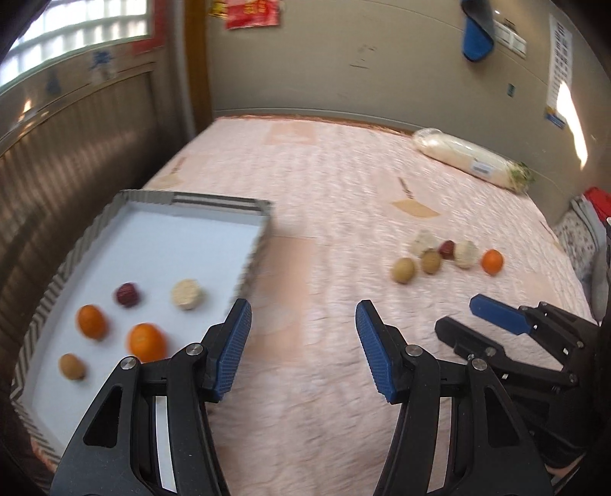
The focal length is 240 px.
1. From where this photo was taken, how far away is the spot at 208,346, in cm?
It's roughly 8 centimetres from the lens.
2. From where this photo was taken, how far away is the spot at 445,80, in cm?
It's roughly 48 centimetres from the lens.
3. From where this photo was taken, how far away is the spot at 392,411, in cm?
It's roughly 14 centimetres from the lens.
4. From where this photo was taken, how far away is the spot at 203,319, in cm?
It's roughly 18 centimetres from the lens.
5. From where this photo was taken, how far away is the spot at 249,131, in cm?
It's roughly 46 centimetres from the lens.
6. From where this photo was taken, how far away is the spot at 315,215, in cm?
It's roughly 28 centimetres from the lens.
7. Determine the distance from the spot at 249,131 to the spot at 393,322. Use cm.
About 47 centimetres.
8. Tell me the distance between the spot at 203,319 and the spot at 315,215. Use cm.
Estimated: 17 centimetres.
